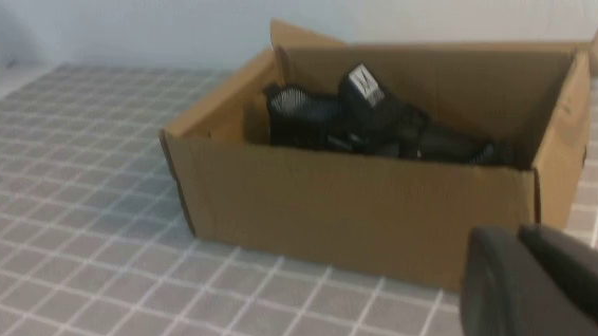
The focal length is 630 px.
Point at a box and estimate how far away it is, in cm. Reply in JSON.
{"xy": [394, 218], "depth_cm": 48.8}
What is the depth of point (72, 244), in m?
0.665
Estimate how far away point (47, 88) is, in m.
1.135
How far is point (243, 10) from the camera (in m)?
0.947
